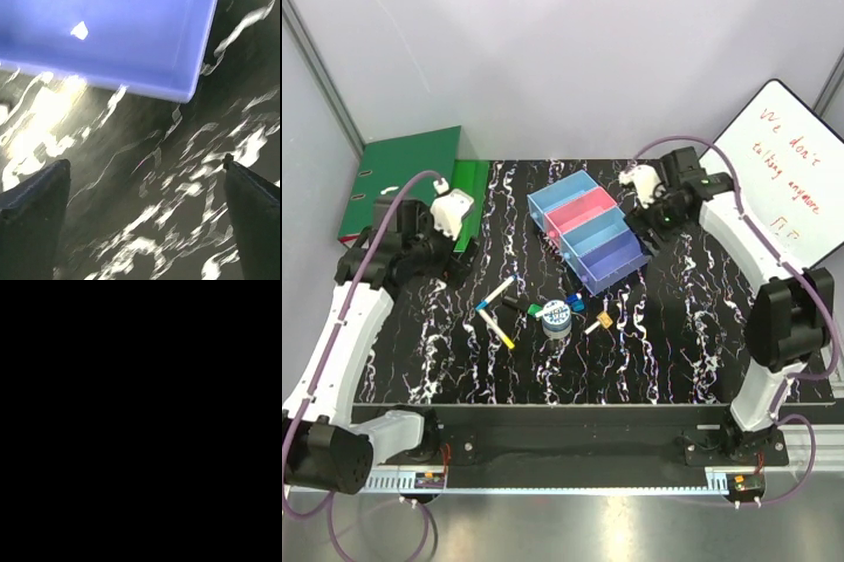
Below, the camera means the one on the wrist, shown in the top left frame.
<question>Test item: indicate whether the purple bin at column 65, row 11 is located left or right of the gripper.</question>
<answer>That's left.</answer>
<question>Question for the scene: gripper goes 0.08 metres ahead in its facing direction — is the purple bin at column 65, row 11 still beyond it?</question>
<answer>yes</answer>
